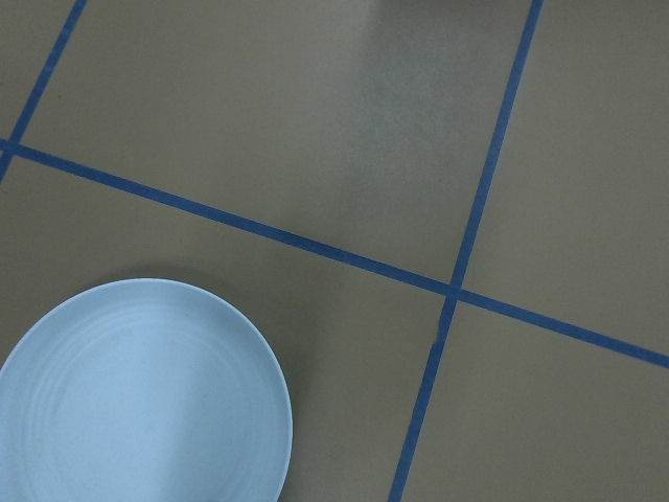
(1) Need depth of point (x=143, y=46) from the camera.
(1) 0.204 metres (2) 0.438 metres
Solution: (2) 0.438 metres
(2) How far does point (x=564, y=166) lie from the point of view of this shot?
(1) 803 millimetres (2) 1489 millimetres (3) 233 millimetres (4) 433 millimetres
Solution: (4) 433 millimetres
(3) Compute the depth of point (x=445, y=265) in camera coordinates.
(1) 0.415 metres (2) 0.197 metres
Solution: (1) 0.415 metres
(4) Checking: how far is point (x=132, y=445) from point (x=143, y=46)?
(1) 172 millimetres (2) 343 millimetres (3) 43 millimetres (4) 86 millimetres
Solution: (2) 343 millimetres
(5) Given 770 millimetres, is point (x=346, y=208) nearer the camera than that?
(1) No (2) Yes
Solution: (2) Yes
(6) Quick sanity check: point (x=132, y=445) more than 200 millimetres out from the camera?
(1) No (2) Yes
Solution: (2) Yes
